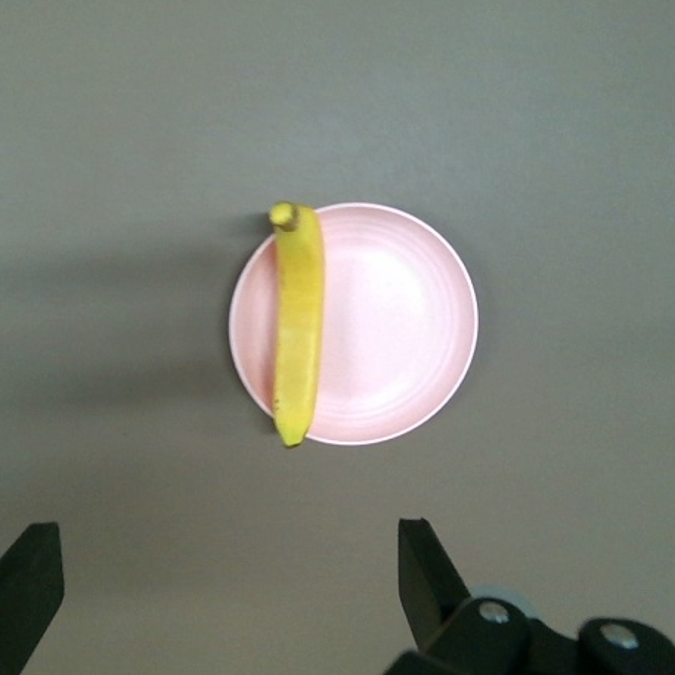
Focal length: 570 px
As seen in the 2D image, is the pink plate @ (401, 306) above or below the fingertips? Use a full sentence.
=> The pink plate @ (401, 306) appears above the fingertips in the 2D image.
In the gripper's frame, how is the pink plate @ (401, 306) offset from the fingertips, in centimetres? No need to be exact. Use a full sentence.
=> Shift 12 cm to the right, 4 cm up and 31 cm forward.
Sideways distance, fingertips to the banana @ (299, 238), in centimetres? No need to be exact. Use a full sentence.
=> To be in line with the banana @ (299, 238), the fingertips should slide 4 cm to the right.
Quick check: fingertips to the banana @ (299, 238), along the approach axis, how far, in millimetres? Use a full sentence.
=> The fingertips would draw level with the banana @ (299, 238) after a forward move of 253 mm.
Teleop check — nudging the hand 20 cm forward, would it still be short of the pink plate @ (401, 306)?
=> yes
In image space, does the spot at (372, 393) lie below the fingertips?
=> No.
